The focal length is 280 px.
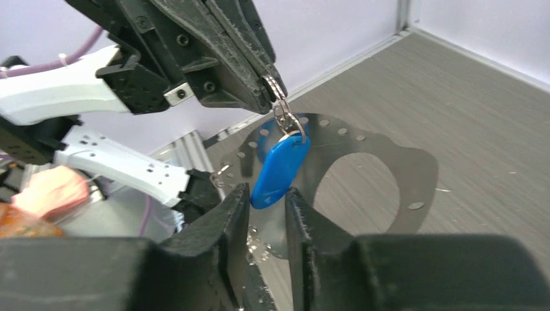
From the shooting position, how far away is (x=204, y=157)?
75.1cm

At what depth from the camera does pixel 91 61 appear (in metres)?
0.294

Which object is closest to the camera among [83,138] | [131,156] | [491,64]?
[83,138]

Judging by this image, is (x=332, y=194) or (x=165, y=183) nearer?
(x=165, y=183)

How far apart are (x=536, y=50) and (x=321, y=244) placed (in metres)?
0.806

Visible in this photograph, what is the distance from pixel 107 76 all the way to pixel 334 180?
459mm

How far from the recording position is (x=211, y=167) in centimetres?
72.4

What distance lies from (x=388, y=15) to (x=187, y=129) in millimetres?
697

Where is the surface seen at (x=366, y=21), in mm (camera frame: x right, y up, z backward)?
(281, 409, -828)

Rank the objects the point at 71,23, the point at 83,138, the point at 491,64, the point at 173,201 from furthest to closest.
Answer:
the point at 491,64
the point at 71,23
the point at 173,201
the point at 83,138

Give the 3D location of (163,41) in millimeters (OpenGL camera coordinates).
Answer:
(-63, 68, -162)

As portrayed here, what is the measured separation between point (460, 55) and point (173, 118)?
780 millimetres

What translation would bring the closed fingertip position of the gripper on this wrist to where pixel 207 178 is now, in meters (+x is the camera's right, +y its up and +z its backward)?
(-0.118, -0.019, -0.381)

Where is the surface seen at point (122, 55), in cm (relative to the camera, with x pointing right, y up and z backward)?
(-14.9, 10.4, -27.8)

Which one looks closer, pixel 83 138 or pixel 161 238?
pixel 83 138

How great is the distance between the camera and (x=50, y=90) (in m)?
0.311

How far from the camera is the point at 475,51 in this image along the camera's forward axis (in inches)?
28.07

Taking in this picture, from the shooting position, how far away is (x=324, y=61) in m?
0.863

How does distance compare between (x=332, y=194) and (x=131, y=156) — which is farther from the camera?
(x=332, y=194)

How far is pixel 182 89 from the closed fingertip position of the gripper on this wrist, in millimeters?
91

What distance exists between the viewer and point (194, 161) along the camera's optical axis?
2.468 feet

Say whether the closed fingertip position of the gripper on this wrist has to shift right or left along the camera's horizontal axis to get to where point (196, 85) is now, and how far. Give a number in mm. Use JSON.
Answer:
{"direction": "left", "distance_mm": 44}

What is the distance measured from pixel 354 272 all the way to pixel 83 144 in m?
0.484

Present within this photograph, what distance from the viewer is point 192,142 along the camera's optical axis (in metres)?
0.800

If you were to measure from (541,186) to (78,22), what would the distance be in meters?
0.904

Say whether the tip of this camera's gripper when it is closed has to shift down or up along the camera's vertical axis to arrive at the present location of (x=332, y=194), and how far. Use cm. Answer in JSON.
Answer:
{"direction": "down", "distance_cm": 5.6}

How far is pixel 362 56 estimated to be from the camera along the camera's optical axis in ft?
2.732
